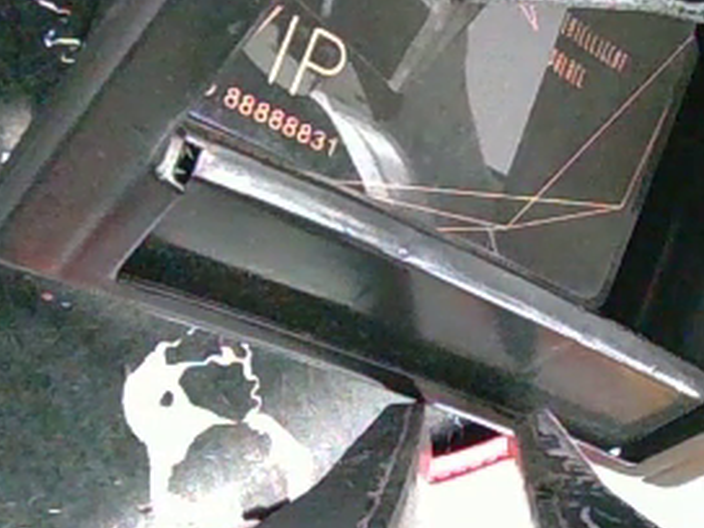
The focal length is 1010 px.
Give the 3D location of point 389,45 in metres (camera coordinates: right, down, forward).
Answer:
(0.006, -0.031, 0.143)

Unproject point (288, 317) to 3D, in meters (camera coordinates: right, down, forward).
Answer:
(-0.008, 0.007, 0.127)

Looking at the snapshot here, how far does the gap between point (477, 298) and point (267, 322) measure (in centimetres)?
2.6

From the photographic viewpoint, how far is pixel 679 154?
172 mm

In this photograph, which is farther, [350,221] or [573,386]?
[573,386]

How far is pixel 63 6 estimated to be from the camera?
14.5 centimetres

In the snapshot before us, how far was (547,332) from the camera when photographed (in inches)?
5.23

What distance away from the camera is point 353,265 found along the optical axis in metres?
0.12

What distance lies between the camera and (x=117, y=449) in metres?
0.16

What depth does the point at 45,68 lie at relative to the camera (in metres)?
0.14

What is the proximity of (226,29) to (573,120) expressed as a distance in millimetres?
87

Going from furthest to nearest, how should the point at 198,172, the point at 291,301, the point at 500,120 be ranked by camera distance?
the point at 500,120
the point at 291,301
the point at 198,172

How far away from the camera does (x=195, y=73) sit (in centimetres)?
9.0

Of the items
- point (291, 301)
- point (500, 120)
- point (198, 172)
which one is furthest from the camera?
point (500, 120)

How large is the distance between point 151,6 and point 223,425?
0.09 meters

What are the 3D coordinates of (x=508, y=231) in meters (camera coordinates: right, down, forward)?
(0.025, -0.005, 0.157)

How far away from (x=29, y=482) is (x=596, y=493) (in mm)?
86

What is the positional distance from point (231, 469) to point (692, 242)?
86mm

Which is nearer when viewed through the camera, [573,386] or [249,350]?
[573,386]

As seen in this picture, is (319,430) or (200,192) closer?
(200,192)

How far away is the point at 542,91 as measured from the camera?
0.16 metres

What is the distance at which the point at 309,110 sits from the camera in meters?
0.14

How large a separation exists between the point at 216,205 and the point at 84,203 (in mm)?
13
